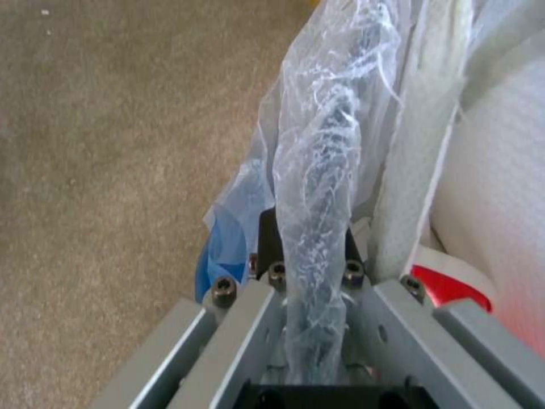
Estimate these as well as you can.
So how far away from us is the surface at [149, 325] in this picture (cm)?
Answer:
around 35.3 centimeters
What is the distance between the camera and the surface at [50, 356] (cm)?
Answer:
around 32.7 centimeters
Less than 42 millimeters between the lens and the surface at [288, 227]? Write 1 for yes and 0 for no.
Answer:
0
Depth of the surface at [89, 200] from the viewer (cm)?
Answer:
around 39.0 centimeters
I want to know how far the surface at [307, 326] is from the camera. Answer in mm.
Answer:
around 98 millimeters
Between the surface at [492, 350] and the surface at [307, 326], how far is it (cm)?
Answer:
around 5.2 centimeters
